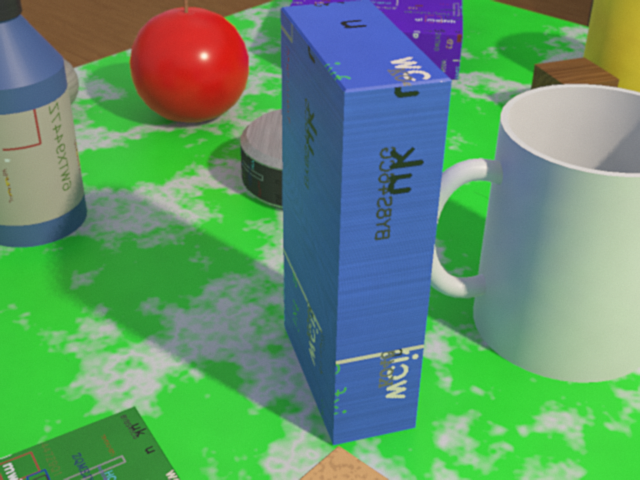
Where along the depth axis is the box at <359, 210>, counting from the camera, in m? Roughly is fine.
0.32
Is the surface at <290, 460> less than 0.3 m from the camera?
Nope
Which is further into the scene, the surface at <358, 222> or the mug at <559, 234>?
mug at <559, 234>
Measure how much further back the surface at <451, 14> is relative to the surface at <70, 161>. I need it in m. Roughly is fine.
0.23
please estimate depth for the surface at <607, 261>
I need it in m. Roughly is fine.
0.38
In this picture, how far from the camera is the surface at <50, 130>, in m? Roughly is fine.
0.48
